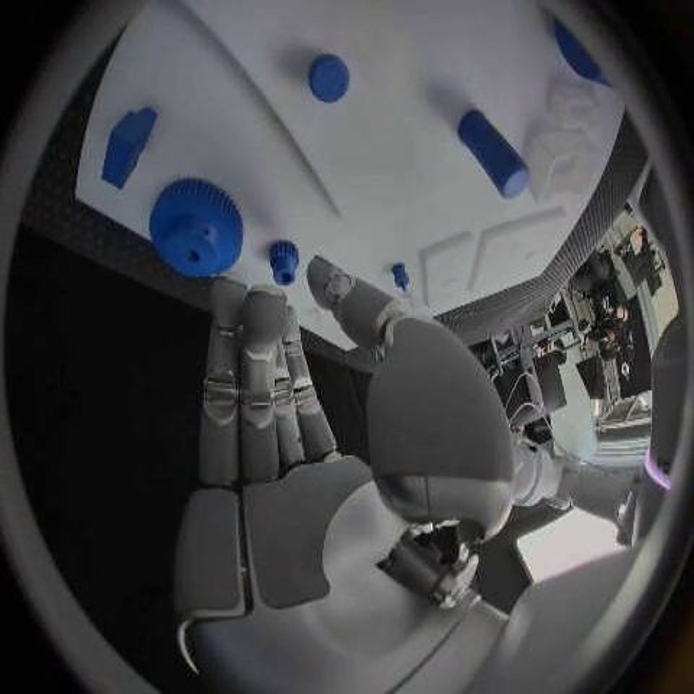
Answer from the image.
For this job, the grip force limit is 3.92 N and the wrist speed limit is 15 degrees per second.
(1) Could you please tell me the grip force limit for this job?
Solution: The grip force limit is 3.92 N.
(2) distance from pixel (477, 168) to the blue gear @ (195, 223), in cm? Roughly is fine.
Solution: 17
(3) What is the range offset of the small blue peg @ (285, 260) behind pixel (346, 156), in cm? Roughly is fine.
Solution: 5
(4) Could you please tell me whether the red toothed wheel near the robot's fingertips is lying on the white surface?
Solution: The toothed wheel near the fingertips is actually blue, and it is on the white surface.
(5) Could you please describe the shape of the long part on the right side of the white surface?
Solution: A cylinder.
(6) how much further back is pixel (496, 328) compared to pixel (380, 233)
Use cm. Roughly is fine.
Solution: 35
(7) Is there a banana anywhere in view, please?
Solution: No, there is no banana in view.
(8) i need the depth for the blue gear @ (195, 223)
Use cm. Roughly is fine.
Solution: 8
